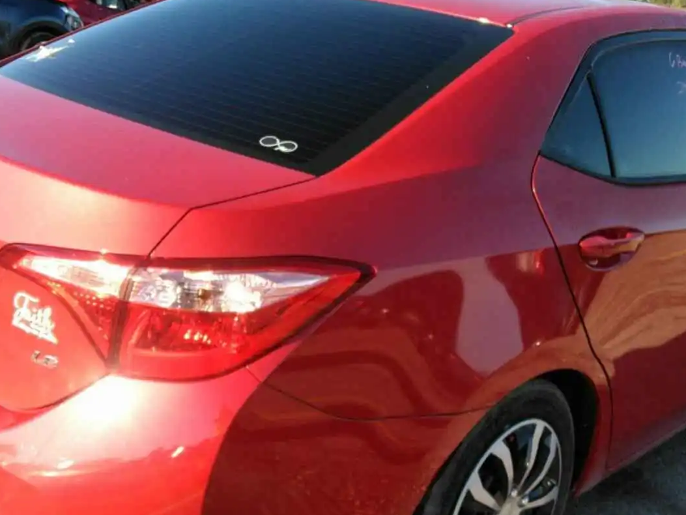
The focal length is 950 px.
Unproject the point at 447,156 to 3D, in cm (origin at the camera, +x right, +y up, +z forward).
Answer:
(24, 23, 215)

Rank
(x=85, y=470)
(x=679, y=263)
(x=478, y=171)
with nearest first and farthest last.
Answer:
(x=85, y=470) → (x=478, y=171) → (x=679, y=263)

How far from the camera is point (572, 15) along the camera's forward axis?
8.97 feet

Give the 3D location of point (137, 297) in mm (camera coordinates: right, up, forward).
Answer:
(-372, -73, 1741)

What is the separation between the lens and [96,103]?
2.32 meters

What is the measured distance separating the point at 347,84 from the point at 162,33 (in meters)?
0.72

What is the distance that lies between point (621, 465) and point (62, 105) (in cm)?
195

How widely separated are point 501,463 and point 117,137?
1201 mm

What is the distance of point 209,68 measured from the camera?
2.52 metres

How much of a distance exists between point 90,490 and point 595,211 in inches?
56.5

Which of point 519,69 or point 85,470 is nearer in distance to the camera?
point 85,470

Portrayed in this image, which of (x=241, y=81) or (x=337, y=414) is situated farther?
(x=241, y=81)

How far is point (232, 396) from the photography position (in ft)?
5.72

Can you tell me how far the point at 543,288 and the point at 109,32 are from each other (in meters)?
1.53

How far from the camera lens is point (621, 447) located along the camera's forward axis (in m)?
2.86

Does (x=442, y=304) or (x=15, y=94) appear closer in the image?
(x=442, y=304)

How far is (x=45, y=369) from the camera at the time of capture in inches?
73.0

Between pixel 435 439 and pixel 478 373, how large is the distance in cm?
18

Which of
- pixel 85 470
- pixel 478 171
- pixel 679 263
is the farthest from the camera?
pixel 679 263

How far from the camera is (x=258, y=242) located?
178cm

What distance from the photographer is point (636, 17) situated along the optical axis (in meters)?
2.95

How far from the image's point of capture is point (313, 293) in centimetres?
180

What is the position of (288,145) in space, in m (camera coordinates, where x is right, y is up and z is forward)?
(-0.12, 0.24, 2.10)
